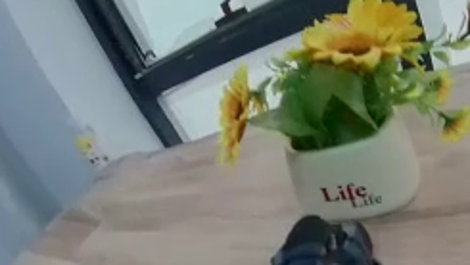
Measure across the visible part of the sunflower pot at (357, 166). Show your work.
True span ≈ 11.5 cm
Edges: (296, 193), (417, 155)
Apparent span = √((417 − 296)² + (193 − 155)²) = 127 px
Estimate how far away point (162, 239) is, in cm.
37.8
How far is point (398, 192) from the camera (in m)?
0.232
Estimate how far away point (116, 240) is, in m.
0.429
